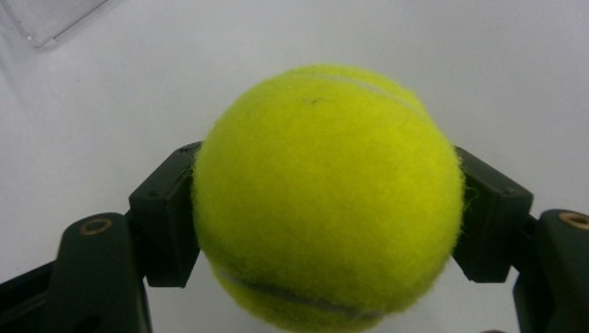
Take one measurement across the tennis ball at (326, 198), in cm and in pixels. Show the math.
Real size ≈ 6.6 cm
Edge pixels: (193, 198), (461, 198)
Size in pixels = 461 - 193 = 268 px
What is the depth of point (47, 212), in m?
0.172
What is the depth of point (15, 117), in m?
0.177
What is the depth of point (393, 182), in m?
0.063
